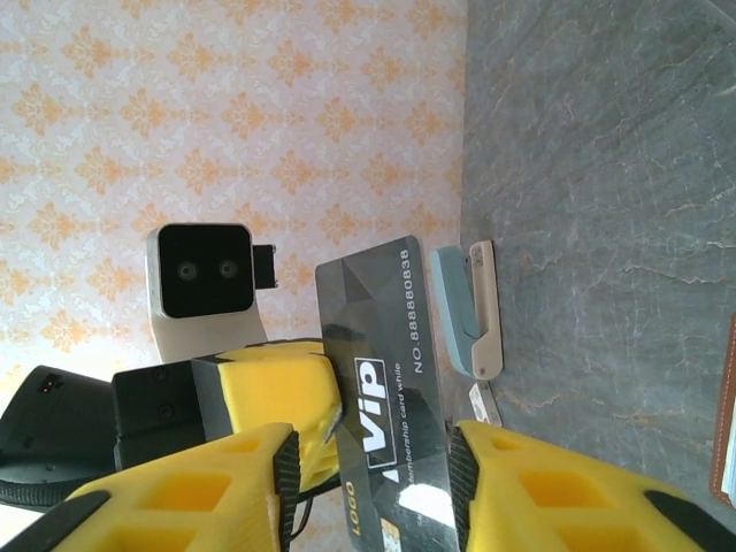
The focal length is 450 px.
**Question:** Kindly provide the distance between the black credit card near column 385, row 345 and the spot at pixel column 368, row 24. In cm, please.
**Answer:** 59.5 centimeters

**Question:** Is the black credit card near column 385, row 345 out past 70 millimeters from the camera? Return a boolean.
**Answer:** true

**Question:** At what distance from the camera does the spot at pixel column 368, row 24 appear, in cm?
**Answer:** 59.5 centimeters

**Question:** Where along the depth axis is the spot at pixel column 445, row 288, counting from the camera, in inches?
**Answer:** 19.2 inches

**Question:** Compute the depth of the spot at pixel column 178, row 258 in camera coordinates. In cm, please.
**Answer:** 19.5 centimeters

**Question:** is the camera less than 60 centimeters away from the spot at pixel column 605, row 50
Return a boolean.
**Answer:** true

